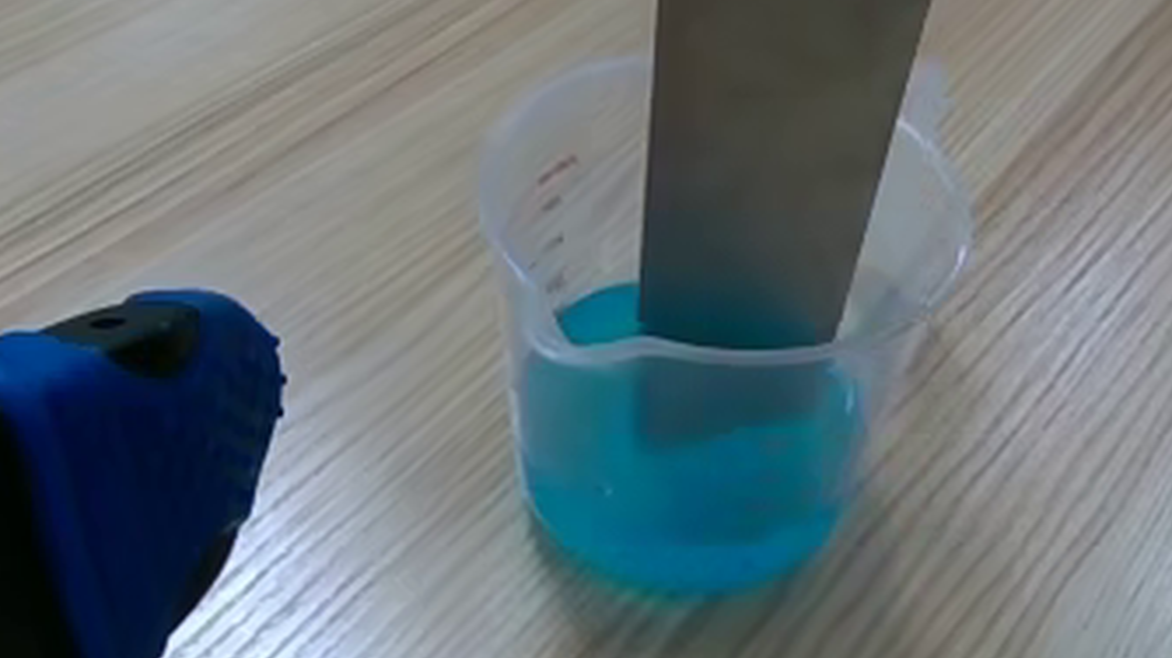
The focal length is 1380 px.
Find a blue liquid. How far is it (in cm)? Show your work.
Location: (683, 477)
Edge pixels: (524, 472), (853, 480)
Span in the image = √((853 − 524)² + (480 − 472)²) = 329 px
Physical span ≈ 6.9 cm
Distance from the camera = focal length × physical span / span in the image = 1380 × 6.9 / 329 = 28.9 cm
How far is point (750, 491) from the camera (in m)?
0.275
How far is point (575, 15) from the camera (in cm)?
45.7
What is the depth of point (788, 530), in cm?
28.8
